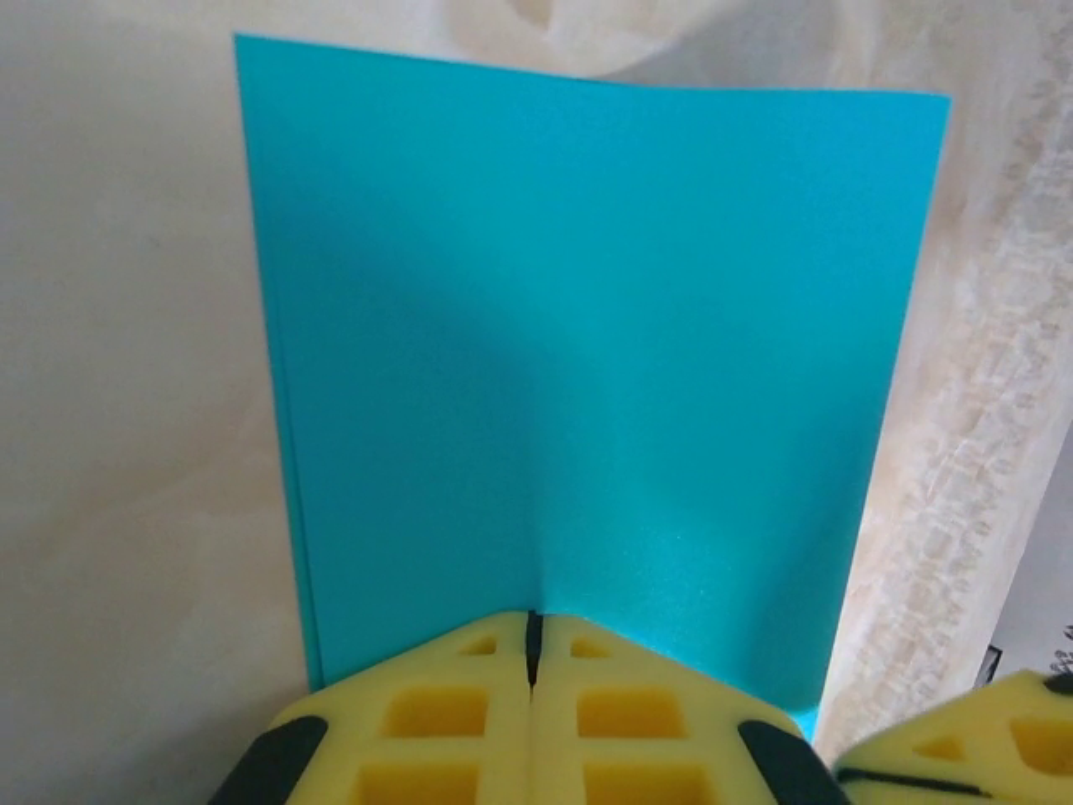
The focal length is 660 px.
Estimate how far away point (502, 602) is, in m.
0.084
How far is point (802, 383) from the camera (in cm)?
10.2
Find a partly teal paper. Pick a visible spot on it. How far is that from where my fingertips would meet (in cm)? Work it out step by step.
Where the fingertips would meet: at (531, 649), depth ≈ 9.4 cm
Partly teal paper: at (587, 317), depth ≈ 7.8 cm
Forward = object depth - fingertip depth = 7.8 - 9.4 = -1.6 cm
Right of the fingertips ≈ 0.6 cm
Down from the fingertips ≈ -4.5 cm
Total distance = √(forward² + right² + down²) = √((-1.6)² + 0.6² + (-4.5)²) = 4.8 cm
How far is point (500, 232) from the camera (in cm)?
6.6
